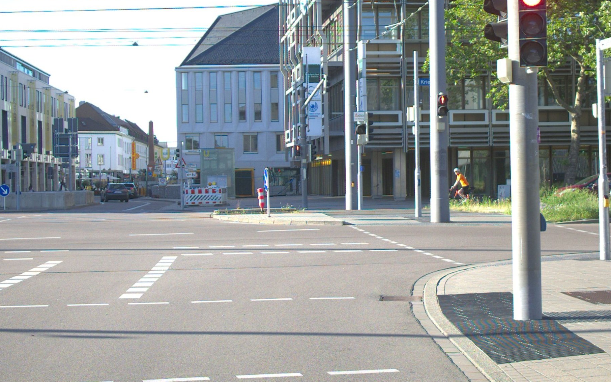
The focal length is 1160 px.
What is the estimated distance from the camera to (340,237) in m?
24.8

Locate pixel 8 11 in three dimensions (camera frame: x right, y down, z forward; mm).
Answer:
(-9371, -5620, 36384)

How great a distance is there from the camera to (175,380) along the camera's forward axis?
27.7ft

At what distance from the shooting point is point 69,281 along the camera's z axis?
15.9 meters

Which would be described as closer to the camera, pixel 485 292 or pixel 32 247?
pixel 485 292

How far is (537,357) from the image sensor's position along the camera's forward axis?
922 cm

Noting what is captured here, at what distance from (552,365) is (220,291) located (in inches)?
247

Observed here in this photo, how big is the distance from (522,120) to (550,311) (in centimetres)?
5576

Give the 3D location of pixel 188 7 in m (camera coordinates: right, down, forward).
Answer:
(-3.74, -5.82, 36.97)

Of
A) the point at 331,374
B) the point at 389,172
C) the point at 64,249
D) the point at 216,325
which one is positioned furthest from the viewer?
the point at 389,172

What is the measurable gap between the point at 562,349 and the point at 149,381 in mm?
3470

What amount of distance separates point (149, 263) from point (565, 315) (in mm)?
8809

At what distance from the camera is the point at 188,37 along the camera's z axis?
36.9 m

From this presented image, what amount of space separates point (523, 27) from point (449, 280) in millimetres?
44401

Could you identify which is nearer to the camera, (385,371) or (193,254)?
(385,371)

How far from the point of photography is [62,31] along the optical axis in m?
33.6

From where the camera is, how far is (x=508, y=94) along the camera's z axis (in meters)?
62.2

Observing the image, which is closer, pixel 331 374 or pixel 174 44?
pixel 331 374

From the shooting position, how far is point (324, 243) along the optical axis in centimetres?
2344

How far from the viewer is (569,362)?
903 cm

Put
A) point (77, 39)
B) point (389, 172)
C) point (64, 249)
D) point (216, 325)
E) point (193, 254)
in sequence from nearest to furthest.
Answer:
1. point (216, 325)
2. point (193, 254)
3. point (64, 249)
4. point (77, 39)
5. point (389, 172)

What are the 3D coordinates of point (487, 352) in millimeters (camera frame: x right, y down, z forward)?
(1516, 1341, 9662)

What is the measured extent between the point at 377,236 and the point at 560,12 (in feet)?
117
